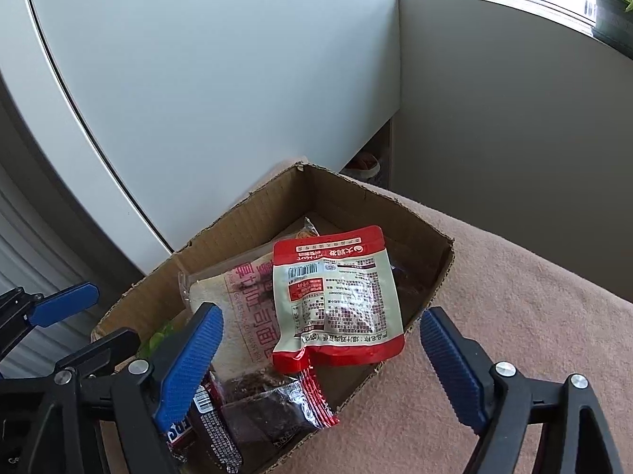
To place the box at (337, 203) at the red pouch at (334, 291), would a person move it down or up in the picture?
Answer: Down
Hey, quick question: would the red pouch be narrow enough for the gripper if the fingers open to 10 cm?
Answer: Yes
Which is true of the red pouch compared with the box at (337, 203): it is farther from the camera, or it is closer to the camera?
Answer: Closer
